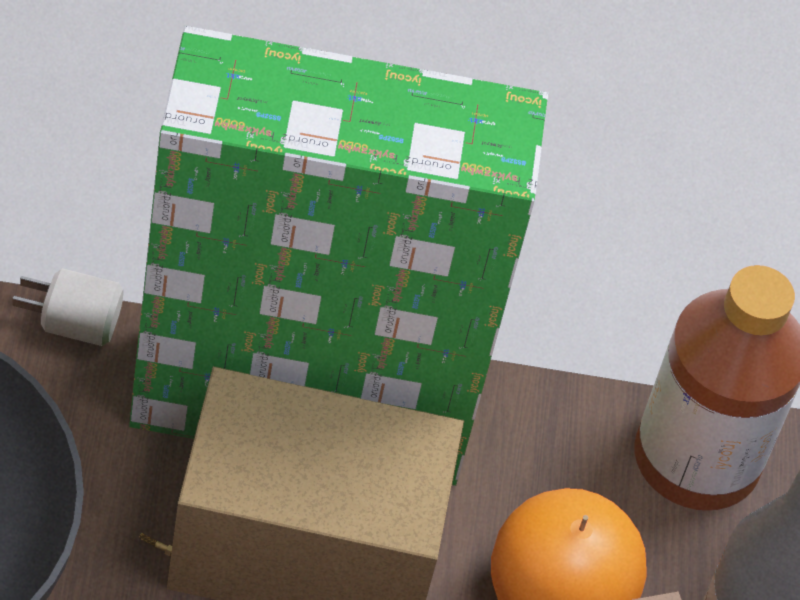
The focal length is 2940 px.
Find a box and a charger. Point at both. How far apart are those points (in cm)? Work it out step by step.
Box: at (331, 228), depth: about 126.3 cm
Charger: at (76, 305), depth: about 141.6 cm
Gap across the image: about 13.1 cm
Depth gap = 141.6 - 126.3 = 15.3 cm
Straight-line distance = sqrt(gap across the image^2 + depth gap^2) = sqrt(13.1^2 + 15.3^2) = 20.1 cm
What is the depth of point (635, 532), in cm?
134.5
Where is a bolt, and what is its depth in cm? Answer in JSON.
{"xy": [157, 544], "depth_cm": 136.7}
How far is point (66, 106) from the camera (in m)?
2.437
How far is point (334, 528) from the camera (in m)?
1.299
